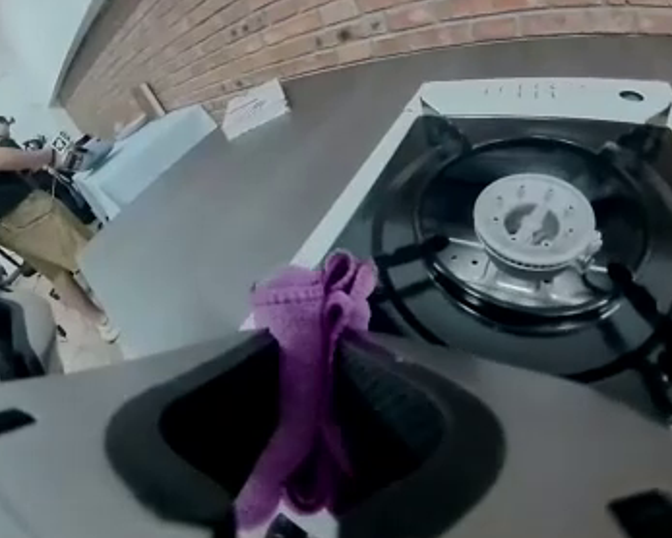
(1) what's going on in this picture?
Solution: a gripper is holding a purple cloth over a grey counter next to a gas stove, with a brick wall behind and a person standing off to the left.
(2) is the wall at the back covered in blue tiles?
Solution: no, the wall is made of reddish-brown bricks.
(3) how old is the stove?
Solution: i can't tell its age from a photo.
(4) Tell me the distance from the camera to the purple cloth at x=310, y=337.
Solution: 104 millimeters or so.
(5) I'd like to know the distance between pixel x=492, y=328 and the purple cloth at x=310, y=337.
Solution: Close to 85 millimeters.
